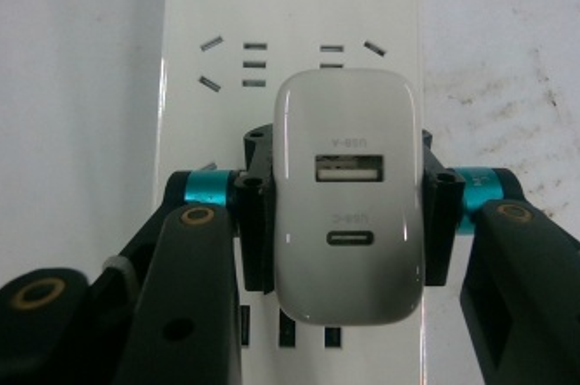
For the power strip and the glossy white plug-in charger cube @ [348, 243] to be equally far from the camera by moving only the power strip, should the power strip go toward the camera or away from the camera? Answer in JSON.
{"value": "toward the camera"}
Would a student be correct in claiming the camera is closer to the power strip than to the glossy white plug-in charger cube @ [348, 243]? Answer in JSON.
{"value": "no"}
